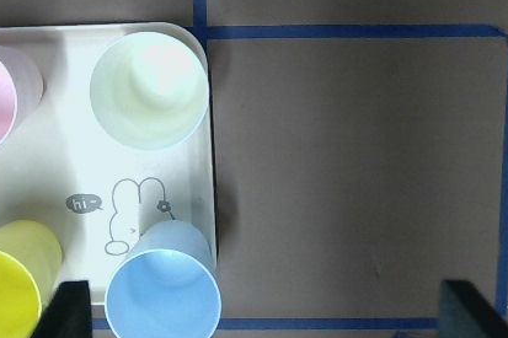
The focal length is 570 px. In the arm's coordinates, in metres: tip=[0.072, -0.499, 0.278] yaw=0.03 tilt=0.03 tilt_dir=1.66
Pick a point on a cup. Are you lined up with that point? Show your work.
Cup: pixel (164, 305)
Spot straight below the gripper: (245, 129)
Gap right in the picture ≈ -0.064 m
Gap up in the picture ≈ -0.128 m
Picture right, in the arm's axes = (cos(yaw), sin(yaw)) = (cos(0.03), sin(0.03)) = (1.000, 0.030)
Picture up, in the arm's axes = (-sin(yaw), cos(yaw)) = (-0.030, 1.000)
Move = gap right · picture right + gap up · picture up = -0.064 · (1.000, 0.030) + (-0.128) · (-0.030, 1.000) = (-0.060, -0.130) m
Goal = tip + move = (0.072, -0.499) + (-0.060, -0.130) = (0.012, -0.629) m
Length of the move = √((-0.060)² + (-0.130)²) = 0.143 m
Lined up (within 0.02 m)? 0.143 ≥ 0.02, so no
